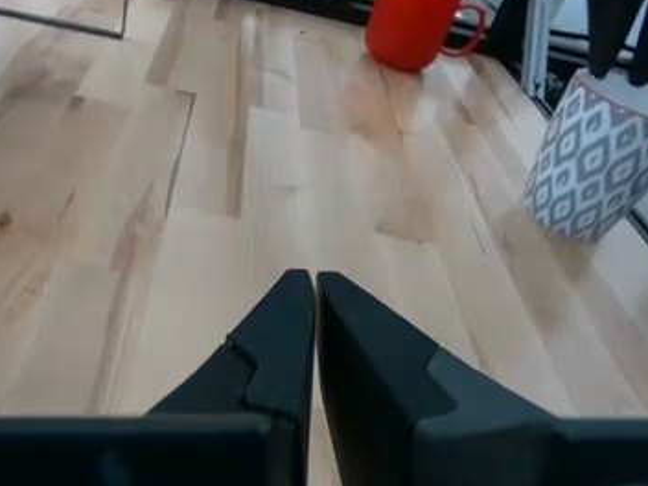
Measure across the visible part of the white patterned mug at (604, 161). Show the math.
Real size ≈ 12.5 cm
Opposite edges: (567, 236), (642, 87)
Apparent size = √((642 − 567)² + (236 − 87)²) = 167 px
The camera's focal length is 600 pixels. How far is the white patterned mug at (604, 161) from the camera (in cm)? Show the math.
Distance from the camera = focal length × real size / apparent size = 600 × 12.5 / 167 = 44.9 cm
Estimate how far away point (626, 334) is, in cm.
39.4
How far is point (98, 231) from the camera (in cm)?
34.8
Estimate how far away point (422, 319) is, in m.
0.35
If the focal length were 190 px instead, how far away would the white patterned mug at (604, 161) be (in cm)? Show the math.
Distance from the camera = focal length × real size / apparent size = 190 × 12.5 / 167 = 14.2 cm
